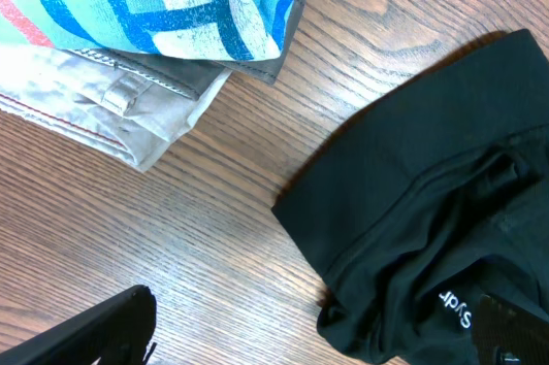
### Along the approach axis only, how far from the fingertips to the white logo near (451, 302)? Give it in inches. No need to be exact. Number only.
3

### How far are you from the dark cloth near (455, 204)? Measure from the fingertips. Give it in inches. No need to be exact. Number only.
6

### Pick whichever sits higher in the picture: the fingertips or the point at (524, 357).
the fingertips

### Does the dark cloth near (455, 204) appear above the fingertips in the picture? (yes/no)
yes

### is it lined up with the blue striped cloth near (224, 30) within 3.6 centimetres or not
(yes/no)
no

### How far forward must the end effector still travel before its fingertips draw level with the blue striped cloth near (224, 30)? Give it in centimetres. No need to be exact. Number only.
6

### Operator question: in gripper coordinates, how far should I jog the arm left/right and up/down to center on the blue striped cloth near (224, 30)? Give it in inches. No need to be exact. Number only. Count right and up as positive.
(-1, 3)

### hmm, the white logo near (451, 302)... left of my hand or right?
right

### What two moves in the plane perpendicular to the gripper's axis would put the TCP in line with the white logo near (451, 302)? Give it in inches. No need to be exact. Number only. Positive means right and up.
(3, -3)

